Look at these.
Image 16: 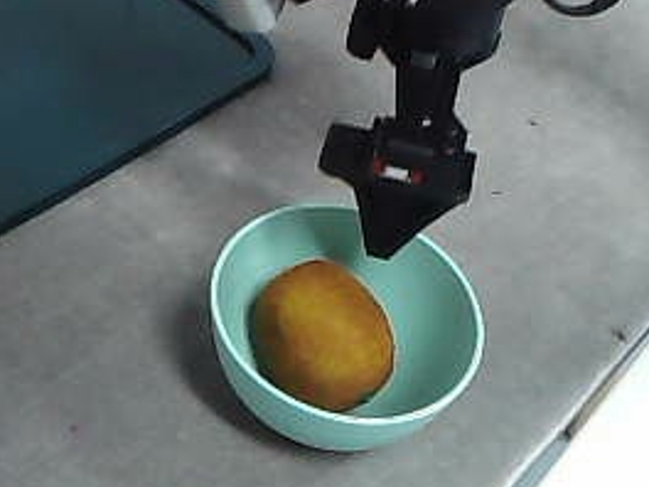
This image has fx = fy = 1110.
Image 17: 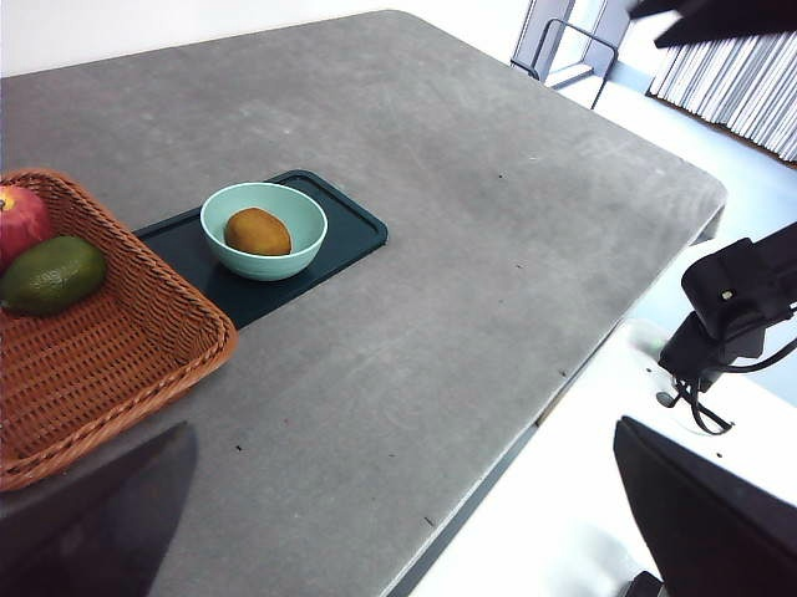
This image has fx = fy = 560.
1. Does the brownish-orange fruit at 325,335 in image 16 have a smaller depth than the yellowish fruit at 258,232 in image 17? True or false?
true
